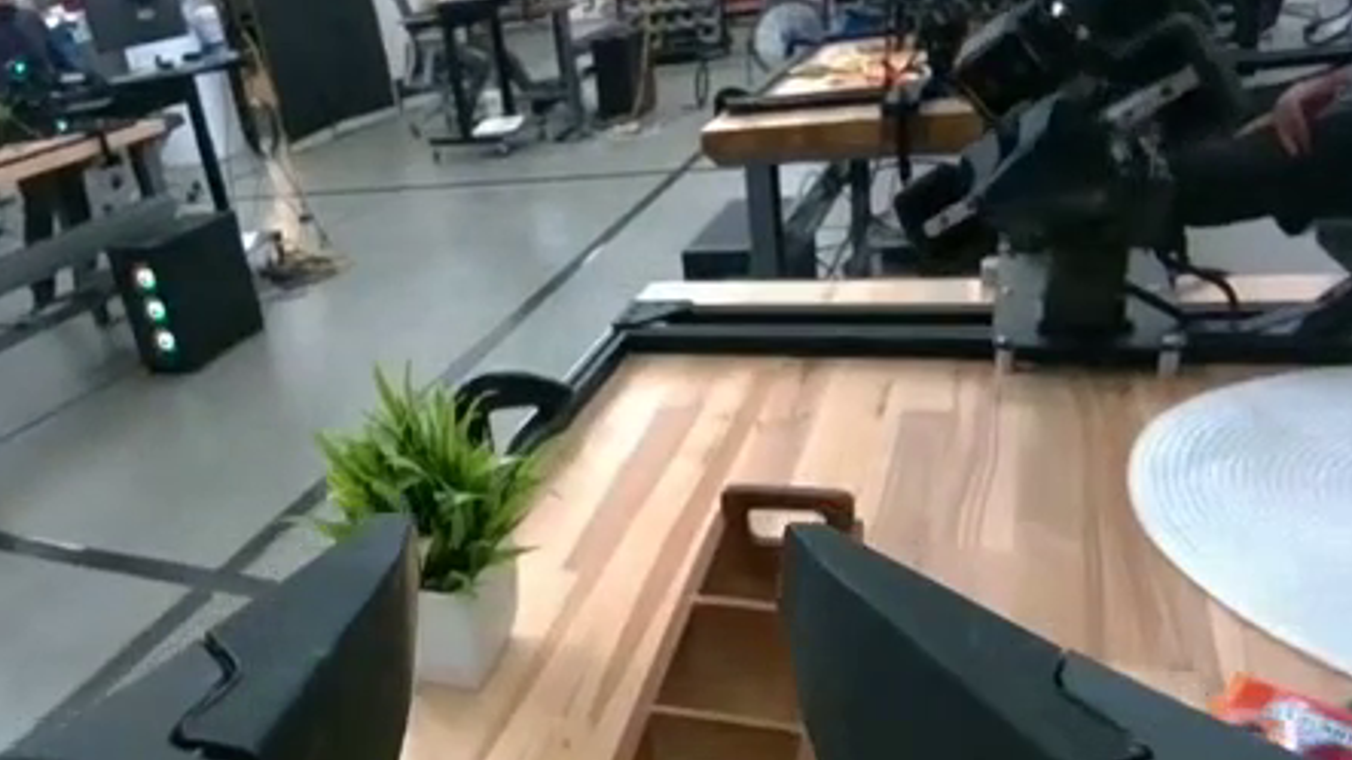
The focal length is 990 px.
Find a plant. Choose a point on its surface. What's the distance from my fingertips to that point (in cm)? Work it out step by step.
Where the fingertips would meet: at (621, 572), depth ≈ 11.0 cm
Plant: at (410, 465), depth ≈ 47.2 cm
Ahead = object depth - fingertip depth = 47.2 - 11.0 = 36.2 cm
Right of the fingertips ≈ -6.7 cm
Down from the fingertips ≈ 1.2 cm
Straight-line distance = sqrt(ahead^2 + right^2 + down^2) = sqrt(36.2^2 + (-6.7)^2 + 1.2^2) = 36.8 cm
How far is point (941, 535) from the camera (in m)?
0.57
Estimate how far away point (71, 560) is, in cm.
260.4
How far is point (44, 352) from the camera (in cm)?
422.2
